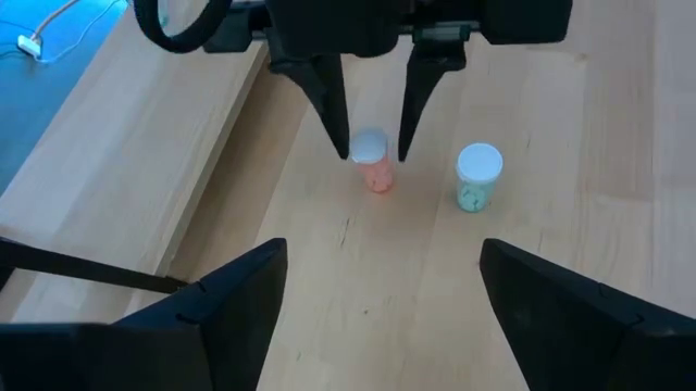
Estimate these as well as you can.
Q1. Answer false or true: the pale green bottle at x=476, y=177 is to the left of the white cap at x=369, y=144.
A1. false

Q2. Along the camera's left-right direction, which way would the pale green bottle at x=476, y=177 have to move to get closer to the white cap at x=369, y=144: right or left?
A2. left

